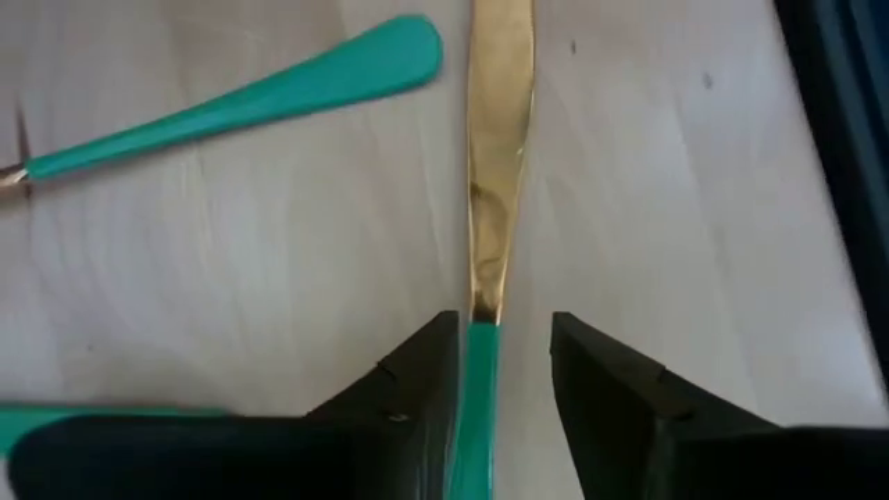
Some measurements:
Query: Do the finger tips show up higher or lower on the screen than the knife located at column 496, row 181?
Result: Lower
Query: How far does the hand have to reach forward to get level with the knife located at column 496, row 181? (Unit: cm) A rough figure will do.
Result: 3cm
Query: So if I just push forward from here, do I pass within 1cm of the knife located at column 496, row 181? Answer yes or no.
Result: No
